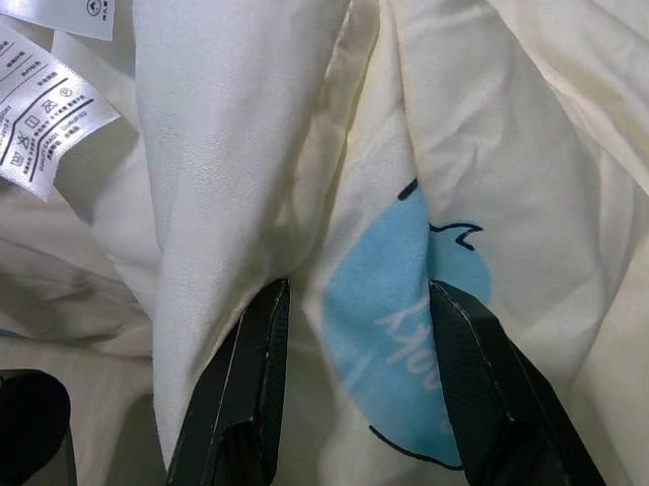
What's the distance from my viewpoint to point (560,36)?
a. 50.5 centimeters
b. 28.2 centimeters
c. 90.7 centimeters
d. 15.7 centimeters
d
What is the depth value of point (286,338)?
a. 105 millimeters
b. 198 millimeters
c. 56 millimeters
a
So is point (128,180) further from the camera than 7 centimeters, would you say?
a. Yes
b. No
a
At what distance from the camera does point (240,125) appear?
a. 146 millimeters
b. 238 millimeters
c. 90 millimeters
c
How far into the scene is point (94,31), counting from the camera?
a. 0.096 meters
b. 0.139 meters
b
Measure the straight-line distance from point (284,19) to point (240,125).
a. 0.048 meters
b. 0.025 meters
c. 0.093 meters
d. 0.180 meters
b
